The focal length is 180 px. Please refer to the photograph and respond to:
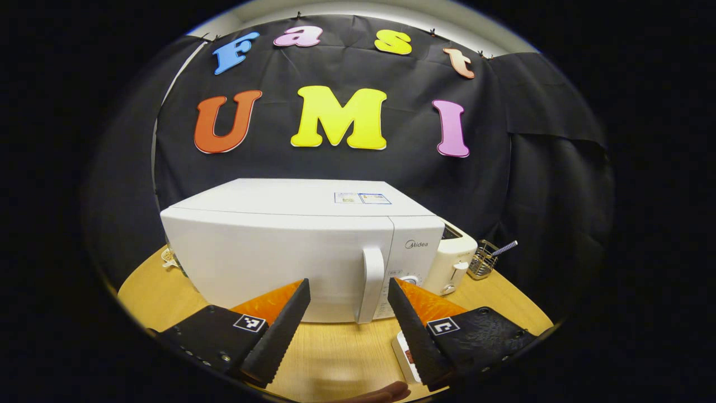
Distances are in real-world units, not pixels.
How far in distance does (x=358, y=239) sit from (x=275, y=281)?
12.3 cm

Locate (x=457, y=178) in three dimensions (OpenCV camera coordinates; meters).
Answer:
(0.427, -0.128, 0.665)

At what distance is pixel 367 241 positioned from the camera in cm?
18.8

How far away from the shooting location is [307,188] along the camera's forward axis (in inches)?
13.12

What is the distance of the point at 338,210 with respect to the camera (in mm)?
217

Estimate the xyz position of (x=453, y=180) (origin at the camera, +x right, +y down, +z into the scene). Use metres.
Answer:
(0.403, -0.116, 0.665)

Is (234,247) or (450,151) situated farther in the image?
(450,151)

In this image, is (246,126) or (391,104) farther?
(391,104)

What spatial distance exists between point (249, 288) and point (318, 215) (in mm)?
157

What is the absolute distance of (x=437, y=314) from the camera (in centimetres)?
7.8

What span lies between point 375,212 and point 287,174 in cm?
47.8

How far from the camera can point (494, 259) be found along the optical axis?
14.16 inches

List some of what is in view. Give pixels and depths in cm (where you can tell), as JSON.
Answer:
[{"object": "striped straw", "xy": [504, 248], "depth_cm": 33.6}, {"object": "white microwave oven", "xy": [291, 246], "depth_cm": 17.6}, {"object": "tray", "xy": [404, 358]}, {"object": "wire basket", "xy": [484, 260]}, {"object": "door handle", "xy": [371, 285], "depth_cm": 17.8}, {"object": "wooden table", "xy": [335, 358]}]

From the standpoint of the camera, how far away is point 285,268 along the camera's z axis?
18.4cm

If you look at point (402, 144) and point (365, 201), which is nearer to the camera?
point (365, 201)

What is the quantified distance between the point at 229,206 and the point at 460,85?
971 millimetres

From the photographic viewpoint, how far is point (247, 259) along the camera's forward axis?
0.568 ft

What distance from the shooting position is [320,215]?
197 mm
